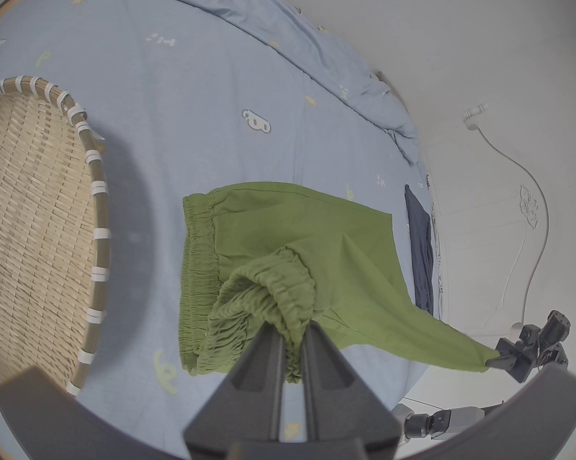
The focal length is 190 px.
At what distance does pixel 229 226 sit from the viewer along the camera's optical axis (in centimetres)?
19.2

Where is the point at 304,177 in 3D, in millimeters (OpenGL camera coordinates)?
(29, 90, -308)

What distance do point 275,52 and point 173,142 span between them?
370mm

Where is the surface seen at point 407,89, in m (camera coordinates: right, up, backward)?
(1.056, 1.233, -1.190)

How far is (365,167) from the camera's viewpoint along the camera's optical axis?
1.508 ft

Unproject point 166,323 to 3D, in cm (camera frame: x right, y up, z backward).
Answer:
(-12.0, -9.3, -15.4)

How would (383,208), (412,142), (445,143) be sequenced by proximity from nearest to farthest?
(383,208)
(412,142)
(445,143)

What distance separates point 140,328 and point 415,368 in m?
0.81

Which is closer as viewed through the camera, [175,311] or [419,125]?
[175,311]

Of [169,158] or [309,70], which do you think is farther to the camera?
[309,70]

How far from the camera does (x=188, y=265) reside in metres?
0.17

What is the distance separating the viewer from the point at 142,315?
142 mm

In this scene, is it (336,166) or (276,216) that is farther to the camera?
(336,166)

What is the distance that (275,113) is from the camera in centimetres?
29.4

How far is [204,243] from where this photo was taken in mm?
175

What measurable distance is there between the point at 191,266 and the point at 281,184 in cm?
16.2

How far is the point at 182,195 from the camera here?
0.19m

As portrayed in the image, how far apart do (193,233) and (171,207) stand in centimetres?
4.0

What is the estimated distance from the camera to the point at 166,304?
15.8 cm

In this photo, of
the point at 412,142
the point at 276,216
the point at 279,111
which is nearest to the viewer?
the point at 276,216

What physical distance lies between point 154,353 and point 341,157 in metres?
0.46

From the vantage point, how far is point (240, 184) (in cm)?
21.9
